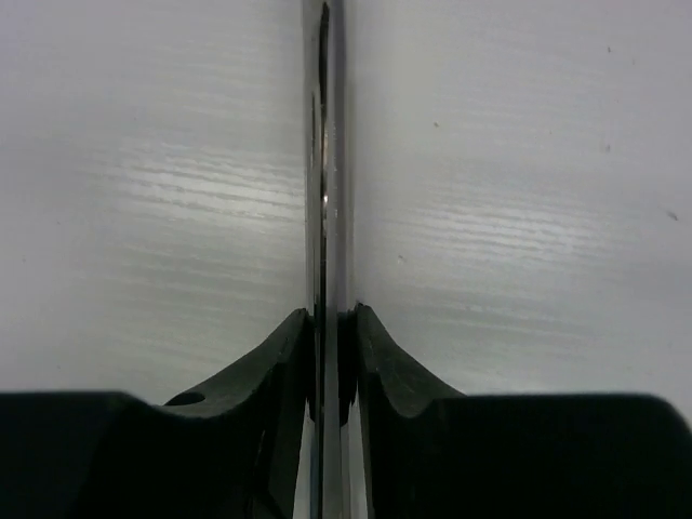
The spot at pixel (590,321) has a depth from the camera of 150 mm.
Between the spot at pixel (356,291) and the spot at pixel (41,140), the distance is 120 mm.
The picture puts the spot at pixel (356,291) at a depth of 148 mm.
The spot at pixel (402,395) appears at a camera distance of 76 mm.
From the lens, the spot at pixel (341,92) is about 141 mm away.
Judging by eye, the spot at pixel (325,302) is 139 mm from the camera.
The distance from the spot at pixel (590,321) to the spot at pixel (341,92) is 118 mm.
